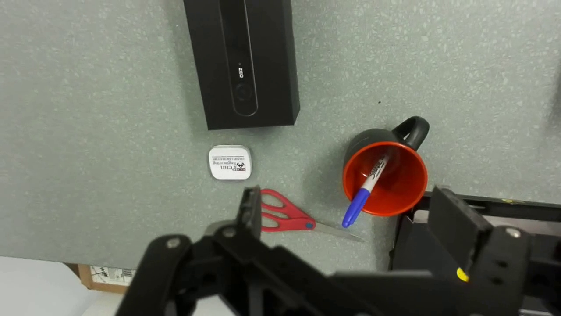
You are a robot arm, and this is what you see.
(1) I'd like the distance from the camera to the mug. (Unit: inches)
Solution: 15.1 in.
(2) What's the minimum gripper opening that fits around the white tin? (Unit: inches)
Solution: 2.5 in.
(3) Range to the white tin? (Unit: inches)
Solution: 18.0 in.
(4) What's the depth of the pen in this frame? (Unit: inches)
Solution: 14.4 in.
